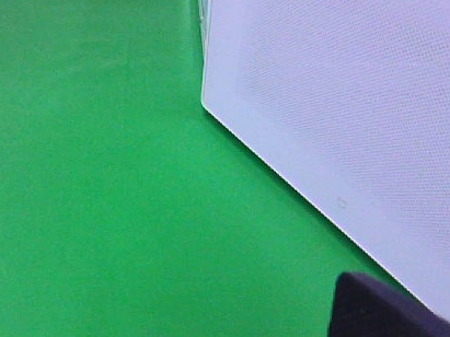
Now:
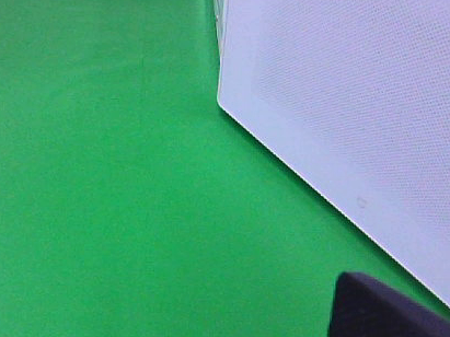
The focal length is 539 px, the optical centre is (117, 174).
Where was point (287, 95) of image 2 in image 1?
[270, 97]
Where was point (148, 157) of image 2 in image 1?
[133, 157]
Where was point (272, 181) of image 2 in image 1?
[255, 181]
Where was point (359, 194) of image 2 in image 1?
[341, 195]
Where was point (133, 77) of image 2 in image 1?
[118, 77]
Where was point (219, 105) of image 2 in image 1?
[203, 106]
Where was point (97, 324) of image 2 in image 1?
[81, 325]
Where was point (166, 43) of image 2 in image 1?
[152, 43]
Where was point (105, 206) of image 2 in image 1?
[90, 206]
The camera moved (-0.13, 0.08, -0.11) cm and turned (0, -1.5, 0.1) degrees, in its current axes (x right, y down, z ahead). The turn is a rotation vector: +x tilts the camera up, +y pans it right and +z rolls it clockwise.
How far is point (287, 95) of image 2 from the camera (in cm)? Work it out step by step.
In image 1: (270, 97)
Lens distortion: small
Without the rotation = (270, 97) rotated by (0, 1.5, -0.1) degrees = (285, 96)
Disparity in x = 285 − 287 = -2 px, too small to triangulate
Depth by eye ≈ 44.4 cm
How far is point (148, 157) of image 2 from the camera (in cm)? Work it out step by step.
In image 1: (133, 157)
Lens distortion: small
Without the rotation = (133, 157) rotated by (0, 1.5, -0.1) degrees = (147, 157)
Disparity in x = 147 − 148 = -1 px, too small to triangulate
Depth by eye ≈ 50.8 cm
